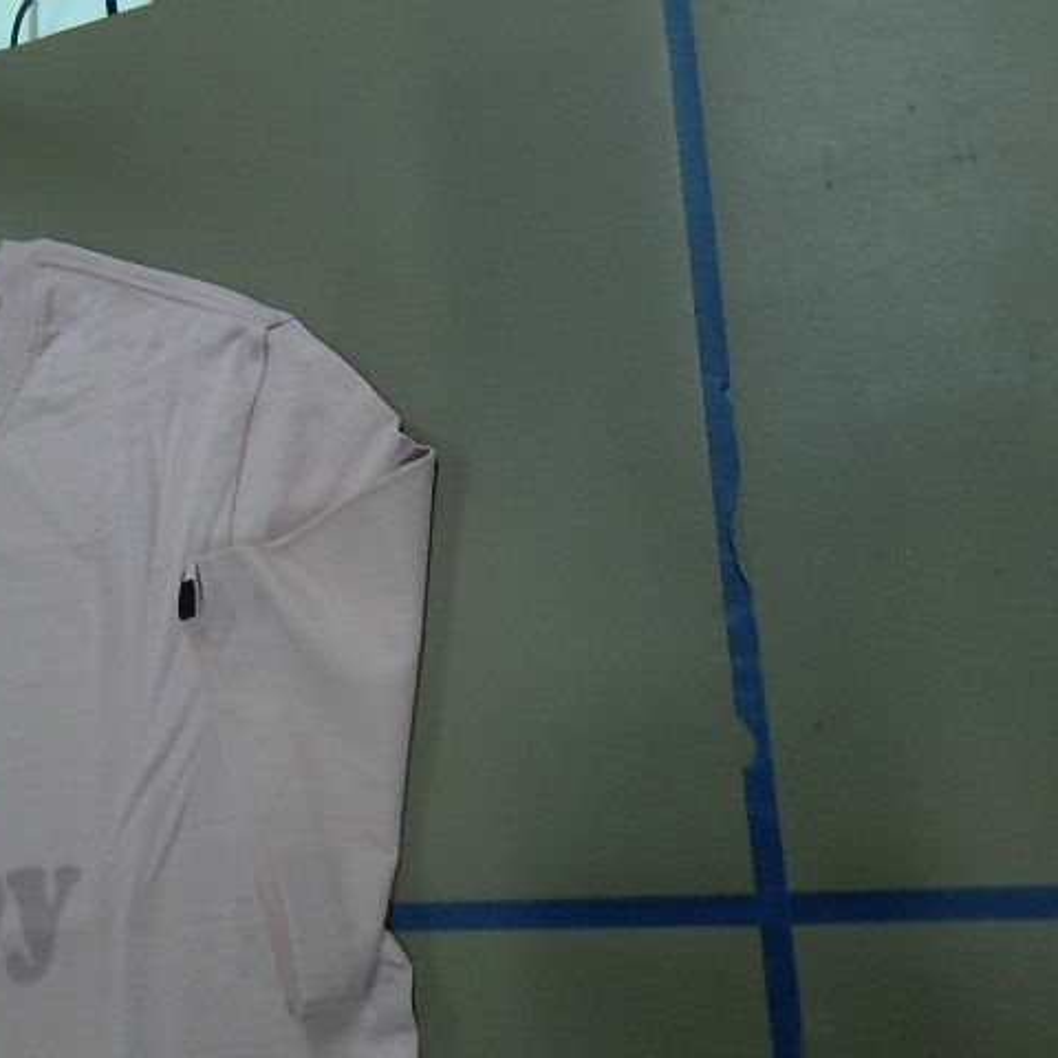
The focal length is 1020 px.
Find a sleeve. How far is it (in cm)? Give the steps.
Pixel: (307, 627)
Endpoints: (271, 946), (330, 353)
Apparent span = √((330 − 271)² + (946 − 353)²) = 596 px
Physical span ≈ 22.2 cm
Distance from the camera = focal length × physical span ÷ apparent span = 1020 × 22.2 ÷ 596 = 38.0 cm
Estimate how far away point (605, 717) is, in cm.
35.5
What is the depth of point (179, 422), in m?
0.425
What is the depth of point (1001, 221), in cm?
34.2
